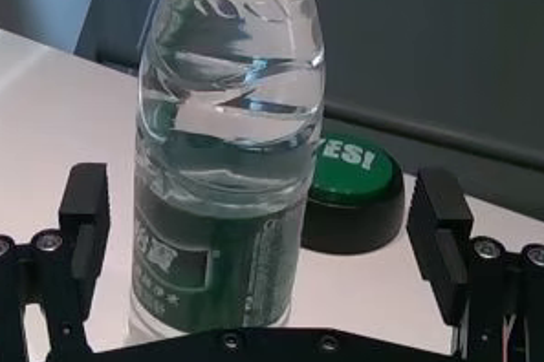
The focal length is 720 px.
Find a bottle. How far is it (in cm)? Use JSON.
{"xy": [231, 70], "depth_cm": 20.5}
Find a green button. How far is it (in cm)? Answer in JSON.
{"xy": [352, 167], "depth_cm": 40.7}
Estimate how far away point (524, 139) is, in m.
0.966
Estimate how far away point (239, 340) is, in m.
0.117
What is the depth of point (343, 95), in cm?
104.4
